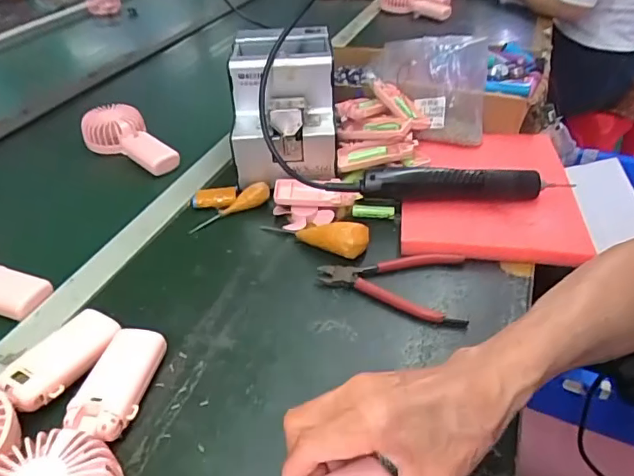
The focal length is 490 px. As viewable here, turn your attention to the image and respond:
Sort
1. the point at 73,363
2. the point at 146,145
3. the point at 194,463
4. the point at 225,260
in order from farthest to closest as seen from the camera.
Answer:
1. the point at 146,145
2. the point at 225,260
3. the point at 73,363
4. the point at 194,463

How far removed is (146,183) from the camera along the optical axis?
2.367 ft

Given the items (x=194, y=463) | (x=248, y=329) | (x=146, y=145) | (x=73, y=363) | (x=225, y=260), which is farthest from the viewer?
(x=146, y=145)

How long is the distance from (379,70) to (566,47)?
605mm

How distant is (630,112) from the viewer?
1161 mm

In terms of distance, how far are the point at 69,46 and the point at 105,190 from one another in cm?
67.7

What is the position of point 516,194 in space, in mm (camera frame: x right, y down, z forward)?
(222, -49, 553)

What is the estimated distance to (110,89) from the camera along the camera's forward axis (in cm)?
99.6

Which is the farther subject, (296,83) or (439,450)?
(296,83)

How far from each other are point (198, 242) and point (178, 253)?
0.093ft

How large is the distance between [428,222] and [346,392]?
29.5 cm

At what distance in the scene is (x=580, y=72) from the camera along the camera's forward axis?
1.10 m

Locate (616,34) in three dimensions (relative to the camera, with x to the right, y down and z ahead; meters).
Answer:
(0.640, -0.436, 1.058)

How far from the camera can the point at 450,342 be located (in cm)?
43.4

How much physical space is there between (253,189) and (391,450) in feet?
1.24

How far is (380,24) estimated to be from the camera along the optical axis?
3.522 feet

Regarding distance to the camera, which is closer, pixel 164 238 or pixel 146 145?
pixel 164 238

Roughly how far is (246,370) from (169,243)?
7.54 inches

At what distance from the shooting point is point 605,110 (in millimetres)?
1131

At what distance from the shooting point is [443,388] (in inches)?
11.28

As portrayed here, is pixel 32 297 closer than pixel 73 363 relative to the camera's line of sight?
No

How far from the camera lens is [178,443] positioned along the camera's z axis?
371 mm

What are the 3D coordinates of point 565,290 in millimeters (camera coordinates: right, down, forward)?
(184, 39, 366)
